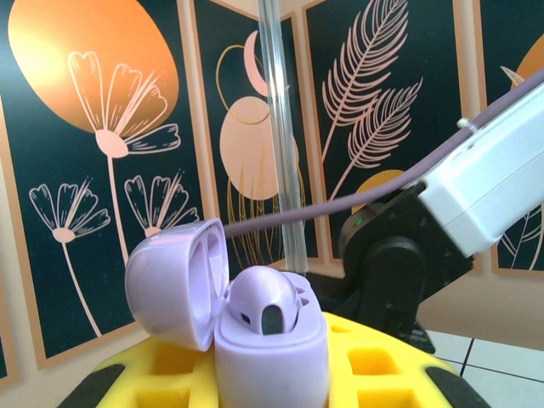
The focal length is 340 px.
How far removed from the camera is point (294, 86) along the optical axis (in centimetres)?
84.8

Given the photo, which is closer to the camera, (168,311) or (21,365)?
(168,311)

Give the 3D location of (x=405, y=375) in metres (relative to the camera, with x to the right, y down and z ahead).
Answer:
(0.025, 0.032, 0.062)

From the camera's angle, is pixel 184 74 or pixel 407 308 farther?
pixel 184 74

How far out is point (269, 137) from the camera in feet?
2.823

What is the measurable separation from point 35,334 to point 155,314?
514mm

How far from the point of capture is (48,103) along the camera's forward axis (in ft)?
1.559

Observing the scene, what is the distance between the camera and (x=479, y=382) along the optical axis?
1.563ft

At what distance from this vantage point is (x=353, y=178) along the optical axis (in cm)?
78.7

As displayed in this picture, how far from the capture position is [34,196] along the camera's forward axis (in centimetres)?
45.8

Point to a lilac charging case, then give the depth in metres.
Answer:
(272,361), 0.055 metres

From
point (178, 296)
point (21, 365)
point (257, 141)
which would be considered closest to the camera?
point (178, 296)

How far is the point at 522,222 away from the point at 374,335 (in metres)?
0.670

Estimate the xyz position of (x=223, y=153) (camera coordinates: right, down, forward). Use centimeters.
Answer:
(-10.3, -11.5, 73.6)

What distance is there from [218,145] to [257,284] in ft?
2.245

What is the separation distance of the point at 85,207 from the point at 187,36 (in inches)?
15.69

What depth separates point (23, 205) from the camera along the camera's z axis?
1.466 feet

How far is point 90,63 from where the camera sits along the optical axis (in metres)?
0.522
